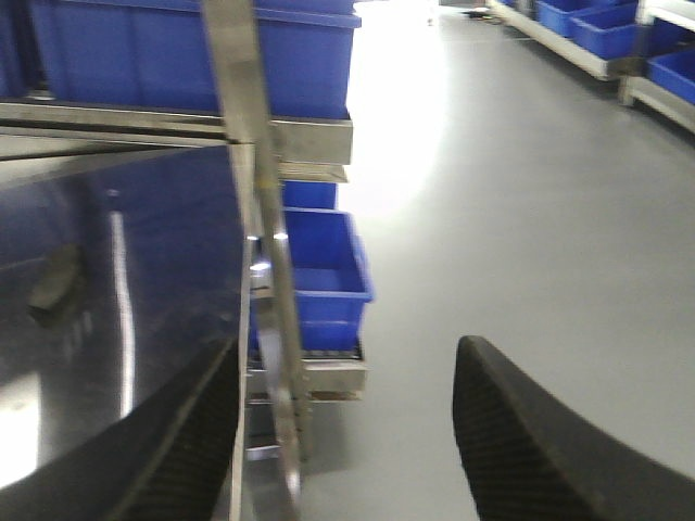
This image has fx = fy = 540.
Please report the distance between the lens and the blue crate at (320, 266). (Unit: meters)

1.53 m.

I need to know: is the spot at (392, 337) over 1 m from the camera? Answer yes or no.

Yes

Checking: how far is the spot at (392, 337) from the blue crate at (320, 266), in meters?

I'd say 0.29 m.

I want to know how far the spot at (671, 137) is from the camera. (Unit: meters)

Roughly 2.57 m.

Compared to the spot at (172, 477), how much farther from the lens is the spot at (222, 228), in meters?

The spot at (222, 228) is 0.51 m farther back.

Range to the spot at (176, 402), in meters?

Somewhere near 0.09 m.

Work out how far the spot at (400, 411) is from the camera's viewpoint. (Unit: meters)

Roughly 1.33 m from the viewpoint.

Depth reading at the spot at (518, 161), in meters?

Approximately 2.41 m.

